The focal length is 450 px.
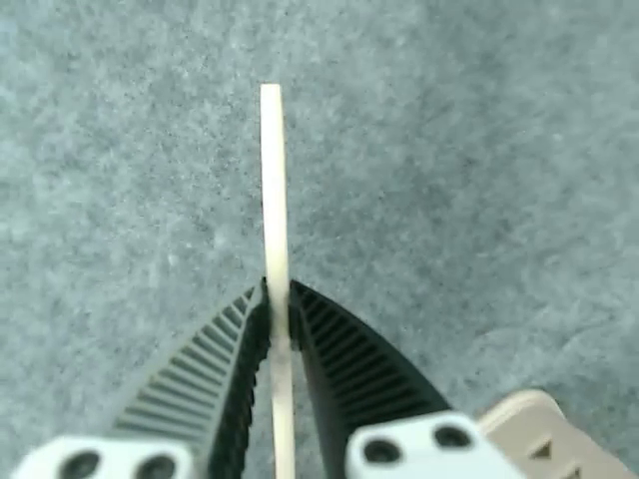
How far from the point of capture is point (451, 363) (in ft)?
0.780

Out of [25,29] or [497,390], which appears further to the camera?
[497,390]

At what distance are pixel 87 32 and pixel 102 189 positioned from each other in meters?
0.059

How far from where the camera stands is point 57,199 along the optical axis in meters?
0.185

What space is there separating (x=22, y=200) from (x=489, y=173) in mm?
202

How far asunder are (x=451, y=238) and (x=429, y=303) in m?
0.035

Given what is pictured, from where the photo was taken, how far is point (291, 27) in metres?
0.182

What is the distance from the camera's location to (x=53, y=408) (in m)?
0.208

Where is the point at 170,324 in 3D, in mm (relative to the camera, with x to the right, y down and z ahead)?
(-64, 40, 206)

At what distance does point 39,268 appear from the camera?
0.190m

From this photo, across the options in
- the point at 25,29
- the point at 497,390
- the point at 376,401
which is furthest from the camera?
the point at 497,390

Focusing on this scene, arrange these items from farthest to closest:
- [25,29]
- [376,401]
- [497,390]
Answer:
[497,390] > [25,29] > [376,401]

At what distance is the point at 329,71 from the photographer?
18.9 cm

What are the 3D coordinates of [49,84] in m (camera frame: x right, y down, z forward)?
(-0.102, -0.059, 0.177)

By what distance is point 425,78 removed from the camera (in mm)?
196

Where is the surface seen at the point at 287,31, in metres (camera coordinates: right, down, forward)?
(-0.010, -0.082, 0.182)

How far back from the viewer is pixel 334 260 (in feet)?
0.694

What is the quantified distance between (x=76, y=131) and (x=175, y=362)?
125 mm

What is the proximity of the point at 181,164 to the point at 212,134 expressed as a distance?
18 mm

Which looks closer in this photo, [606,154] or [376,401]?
[376,401]

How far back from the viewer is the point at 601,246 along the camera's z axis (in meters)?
0.230

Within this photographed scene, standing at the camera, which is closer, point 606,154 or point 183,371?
point 183,371

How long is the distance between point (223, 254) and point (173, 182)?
3.7 cm
